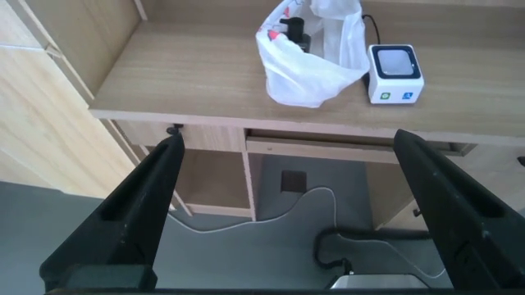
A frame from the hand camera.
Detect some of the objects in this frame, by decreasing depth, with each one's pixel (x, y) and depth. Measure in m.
black cable: [351, 233], 1.134 m
white plastic bag: [337, 58], 0.585 m

